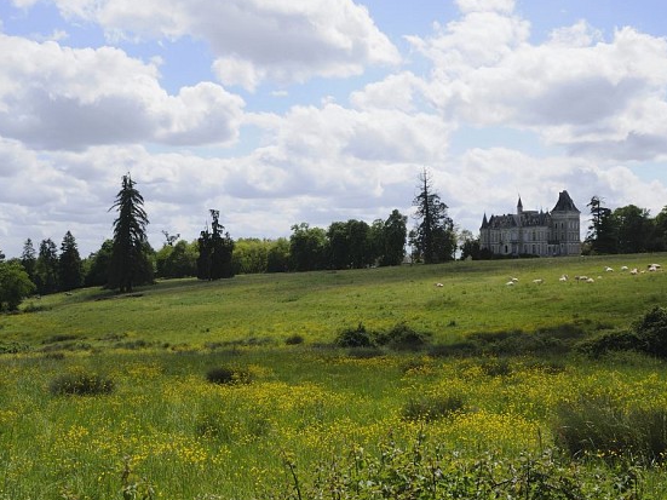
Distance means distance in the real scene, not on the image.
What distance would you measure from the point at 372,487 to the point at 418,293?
169ft

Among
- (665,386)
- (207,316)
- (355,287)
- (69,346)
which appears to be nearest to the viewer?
(665,386)

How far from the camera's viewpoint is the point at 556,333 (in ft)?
101

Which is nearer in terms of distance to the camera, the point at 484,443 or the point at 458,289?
the point at 484,443

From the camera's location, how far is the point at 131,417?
42.9ft

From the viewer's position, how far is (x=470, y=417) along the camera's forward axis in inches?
473

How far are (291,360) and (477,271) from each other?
2149 inches

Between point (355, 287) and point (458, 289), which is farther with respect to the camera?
point (355, 287)

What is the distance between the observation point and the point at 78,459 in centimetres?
956

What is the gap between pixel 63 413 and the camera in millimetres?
13642

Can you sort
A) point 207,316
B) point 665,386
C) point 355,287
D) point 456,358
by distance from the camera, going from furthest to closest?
point 355,287, point 207,316, point 456,358, point 665,386

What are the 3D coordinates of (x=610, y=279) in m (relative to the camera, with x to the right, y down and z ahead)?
(23.95, 2.53, 53.04)

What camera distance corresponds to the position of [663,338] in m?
22.3

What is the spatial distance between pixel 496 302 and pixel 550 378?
29.2 m

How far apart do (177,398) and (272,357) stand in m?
10.7

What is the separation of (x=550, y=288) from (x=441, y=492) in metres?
48.9

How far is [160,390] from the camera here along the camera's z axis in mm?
16846

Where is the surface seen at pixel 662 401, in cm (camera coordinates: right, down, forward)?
(665, 307, 1246)

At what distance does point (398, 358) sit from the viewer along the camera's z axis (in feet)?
78.4

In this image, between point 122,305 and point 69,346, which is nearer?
point 69,346

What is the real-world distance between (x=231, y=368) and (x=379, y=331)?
16069 mm

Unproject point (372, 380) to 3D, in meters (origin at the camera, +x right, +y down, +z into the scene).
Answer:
(1.16, 3.96, 18.24)

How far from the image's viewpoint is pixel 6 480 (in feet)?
27.3
